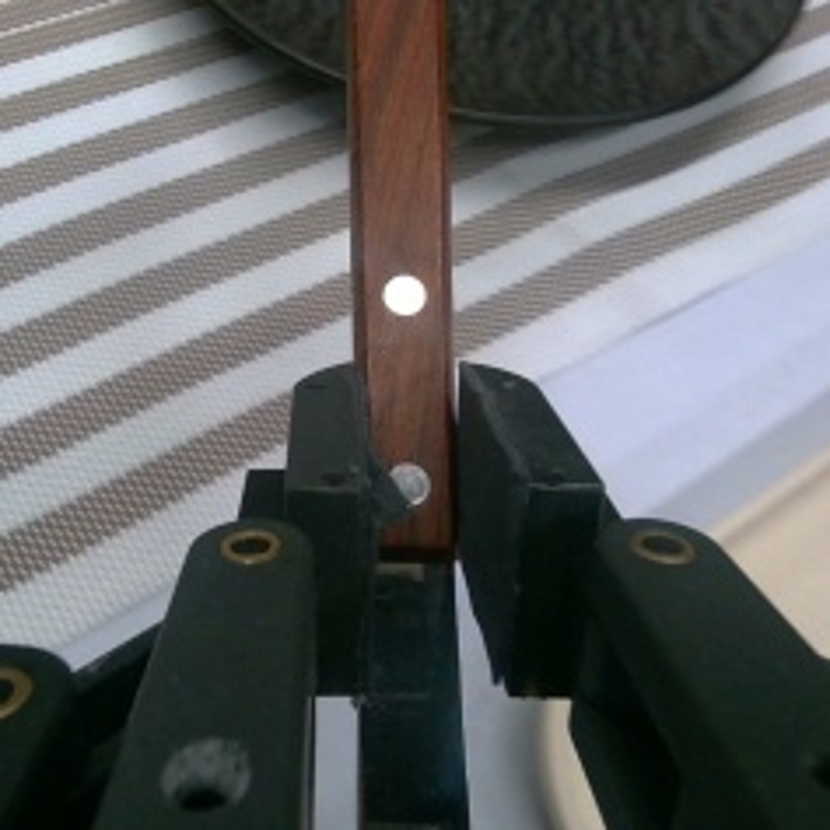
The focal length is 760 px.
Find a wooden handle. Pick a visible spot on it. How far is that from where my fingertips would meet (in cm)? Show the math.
Where the fingertips would meet: pixel (400, 434), depth ≈ 11.2 cm
Wooden handle: pixel (397, 264), depth ≈ 10.5 cm
Ahead = object depth − fingertip depth = 10.5 − 11.2 = -0.7 cm
Right of the fingertips ≈ -0.1 cm
Down from the fingertips ≈ -2.4 cm
Straight-line distance = √(ahead² + right² + down²) = √((-0.7)² + (-0.1)² + (-2.4)²) = 2.5 cm
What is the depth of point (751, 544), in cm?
16.8
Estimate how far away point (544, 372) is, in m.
0.18
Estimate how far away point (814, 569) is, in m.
0.17
